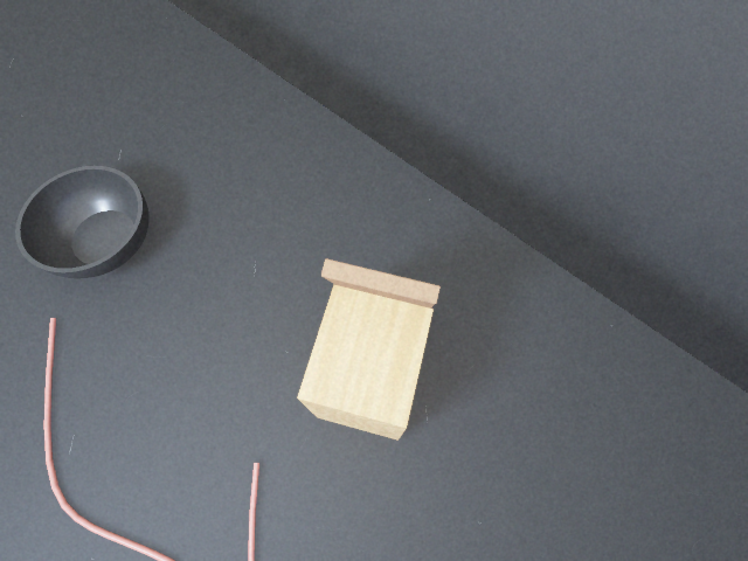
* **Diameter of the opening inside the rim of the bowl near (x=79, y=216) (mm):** 95 millimeters
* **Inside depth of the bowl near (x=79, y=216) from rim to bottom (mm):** 36 millimeters
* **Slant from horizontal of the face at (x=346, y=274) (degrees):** 18 degrees
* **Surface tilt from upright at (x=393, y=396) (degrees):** 90 degrees
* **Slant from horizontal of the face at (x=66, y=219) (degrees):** 43 degrees
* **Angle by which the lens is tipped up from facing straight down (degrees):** 23 degrees
